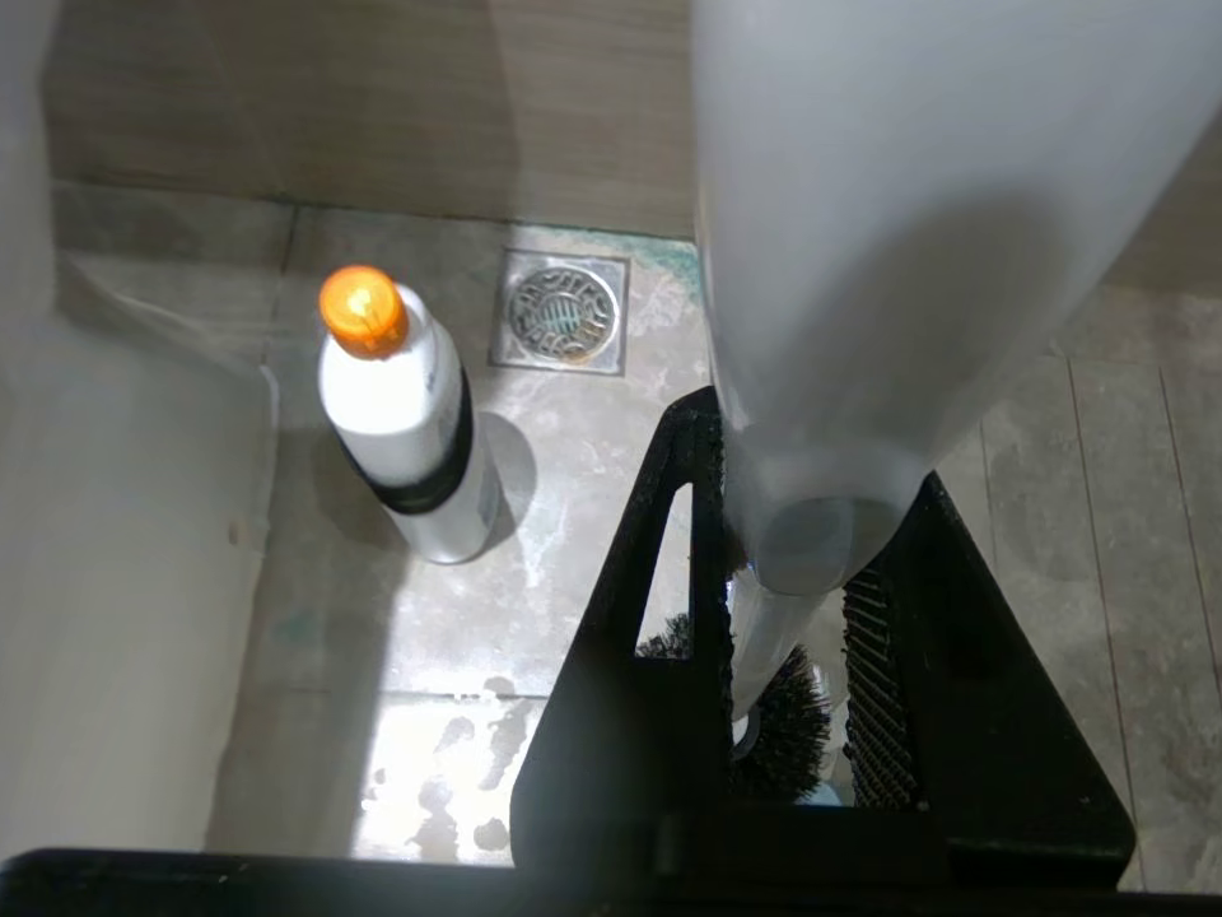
depth at the orange cap at (360, 307) (millimetres): 321
grip width for the orange cap at (360, 307) (millimetres): 30
farther target (the cleaner bottle at (395, 390), the floor drain at (559, 313)): floor drain
the floor drain at (559, 313) physical width (millimetres): 98
